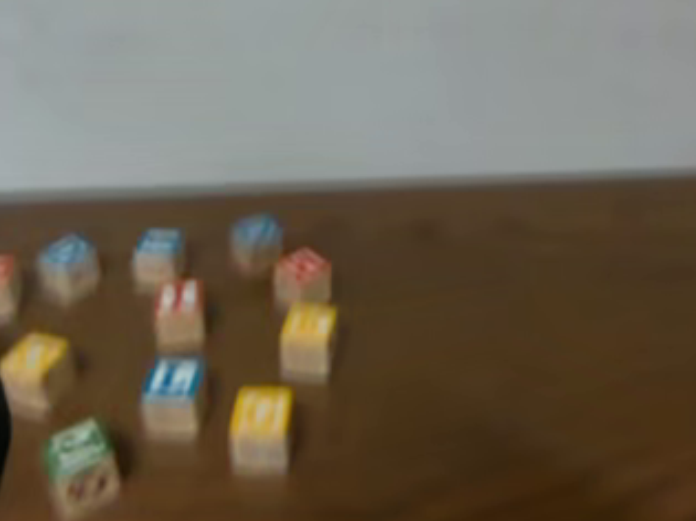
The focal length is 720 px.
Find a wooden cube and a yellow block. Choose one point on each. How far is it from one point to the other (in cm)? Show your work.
Wooden cube: pixel (80, 455), depth ≈ 36.6 cm
Yellow block: pixel (266, 400), depth ≈ 39.4 cm
Offset in the image plane ≈ 9.4 cm
Depth offset = 39.4 − 36.6 = 2.8 cm
Total distance = √(offset in the image plane² + depth offset²) = √(9.4² + 2.8²) = 9.8 cm
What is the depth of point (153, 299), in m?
0.518
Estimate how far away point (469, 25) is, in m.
0.598
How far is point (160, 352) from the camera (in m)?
0.470
